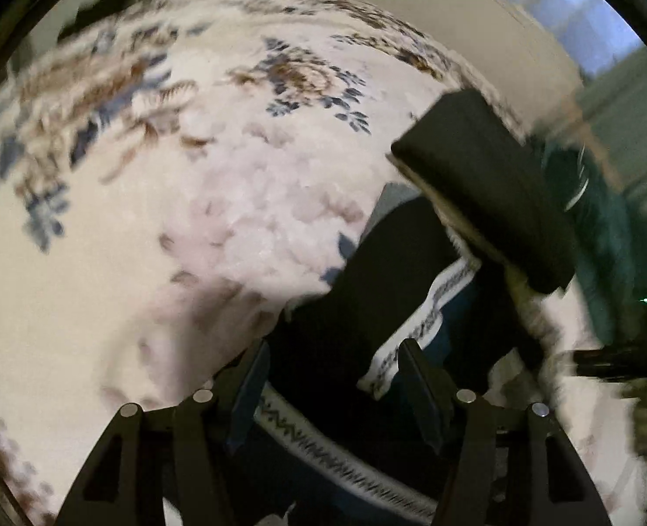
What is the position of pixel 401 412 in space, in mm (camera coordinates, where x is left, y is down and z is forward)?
(-59, 114, 178)

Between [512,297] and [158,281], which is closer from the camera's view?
[158,281]

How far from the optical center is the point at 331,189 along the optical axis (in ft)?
0.802

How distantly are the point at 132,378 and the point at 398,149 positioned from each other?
33.1 cm

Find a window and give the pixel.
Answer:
(593, 24)

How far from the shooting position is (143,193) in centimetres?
17.3

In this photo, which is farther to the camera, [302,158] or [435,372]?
[302,158]

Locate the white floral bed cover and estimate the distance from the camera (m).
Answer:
(165, 220), 0.174 m

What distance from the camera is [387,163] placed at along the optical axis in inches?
11.55

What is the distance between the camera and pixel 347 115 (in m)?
0.303

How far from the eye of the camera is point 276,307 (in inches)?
7.25

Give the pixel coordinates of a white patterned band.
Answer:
(413, 329)

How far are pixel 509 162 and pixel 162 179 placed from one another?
1.328 feet

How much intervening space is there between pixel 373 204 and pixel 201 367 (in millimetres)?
208

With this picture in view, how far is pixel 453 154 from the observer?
0.262 meters

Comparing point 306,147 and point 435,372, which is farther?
point 306,147

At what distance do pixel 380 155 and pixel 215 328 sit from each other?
256mm

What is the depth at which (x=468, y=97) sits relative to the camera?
322 mm

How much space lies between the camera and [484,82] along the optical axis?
781 millimetres

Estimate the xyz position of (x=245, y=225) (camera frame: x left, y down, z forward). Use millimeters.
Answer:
(60, -29, 198)
